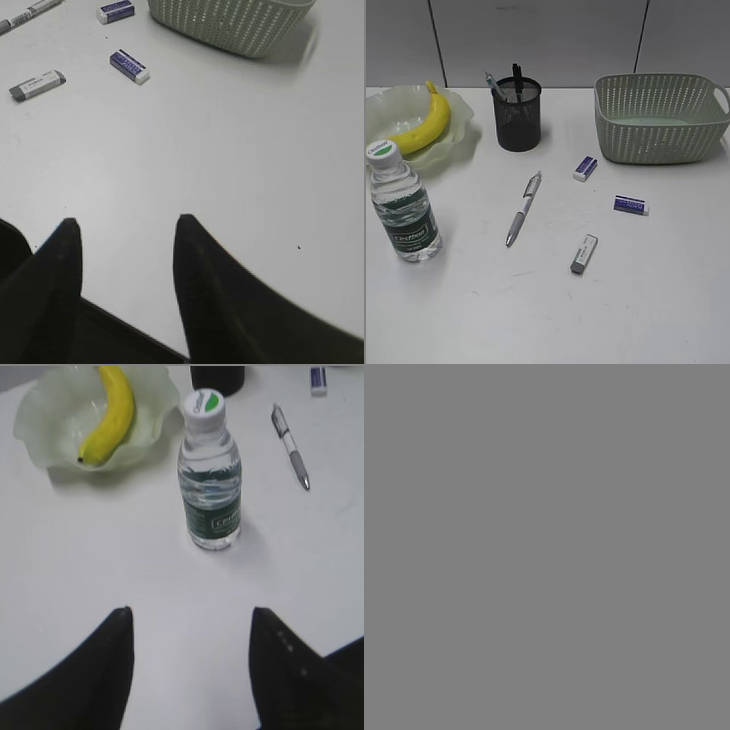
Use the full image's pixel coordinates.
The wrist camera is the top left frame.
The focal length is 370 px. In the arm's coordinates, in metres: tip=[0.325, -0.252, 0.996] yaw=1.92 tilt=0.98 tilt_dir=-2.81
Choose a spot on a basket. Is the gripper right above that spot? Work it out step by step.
Basket: at (231, 21)
Spot straight below the gripper: (119, 337)
Offset right in the picture ≈ 0.129 m
Offset up in the picture ≈ 0.327 m
Picture right, in the arm's axes = (cos(yaw), sin(yaw)) = (cos(1.92), sin(1.92)) = (-0.342, 0.940)
Picture up, in the arm's axes = (-sin(yaw), cos(yaw)) = (-0.940, -0.342)
Move = offset right · picture right + offset up · picture up = 0.129 · (-0.342, 0.940) + 0.327 · (-0.940, -0.342) = (-0.351, 0.009) m
New position = tip + move = (0.325, -0.252) + (-0.351, 0.009) = (-0.026, -0.243) m
Length of the move = √((-0.351)² + 0.009²) = 0.351 m
Lined up (within 0.02 m)? 0.351 ≥ 0.02, so no
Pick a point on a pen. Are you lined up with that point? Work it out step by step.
Pen: at (15, 20)
Spot straight below the gripper: (119, 337)
Offset right in the picture ≈ -0.132 m
Offset up in the picture ≈ 0.368 m
Picture right, in the arm's axes = (cos(yaw), sin(yaw)) = (cos(1.92), sin(1.92)) = (-0.342, 0.940)
Picture up, in the arm's axes = (-sin(yaw), cos(yaw)) = (-0.940, -0.342)
Move = offset right · picture right + offset up · picture up = -0.132 · (-0.342, 0.940) + 0.368 · (-0.940, -0.342) = (-0.301, -0.250) m
New position = tip + move = (0.325, -0.252) + (-0.301, -0.250) = (0.024, -0.502) m
Length of the move = √((-0.301)² + (-0.250)²) = 0.391 m
Lined up (within 0.02 m)? 0.391 ≥ 0.02, so no
